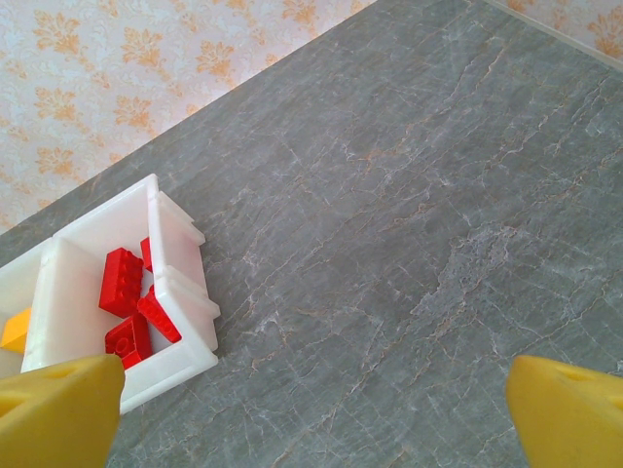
Robot, how far forward along the gripper's axis is the orange-yellow brick at (16,327) from your fingertips (mm)? Just the number.
Answer: 234
In which lateral direction, left or right, does the orange-yellow brick at (16,327) sit relative to the gripper?
Answer: left
